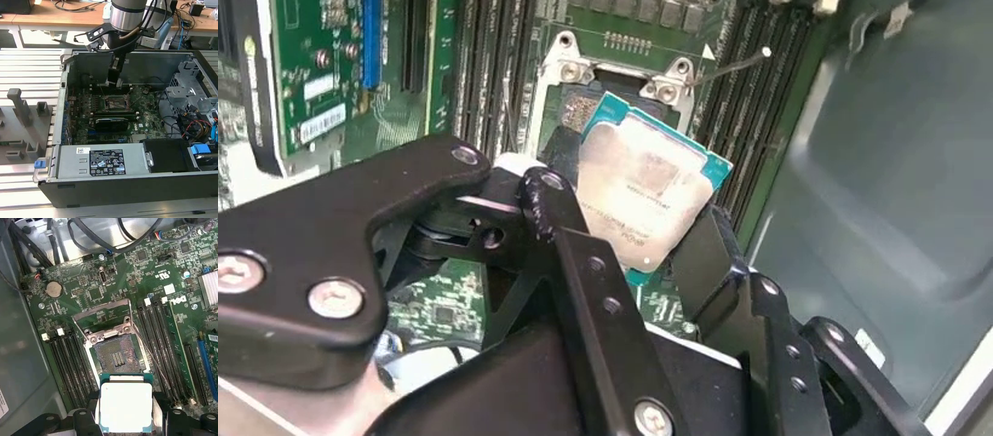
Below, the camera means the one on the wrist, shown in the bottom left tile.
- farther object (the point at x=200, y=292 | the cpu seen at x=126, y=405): the point at x=200, y=292
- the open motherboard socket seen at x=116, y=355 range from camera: 24 cm
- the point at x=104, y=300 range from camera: 24 cm
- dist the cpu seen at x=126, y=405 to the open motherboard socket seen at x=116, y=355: 11 cm
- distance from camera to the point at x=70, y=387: 25 cm
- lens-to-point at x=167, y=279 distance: 24 cm
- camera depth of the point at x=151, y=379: 15 cm
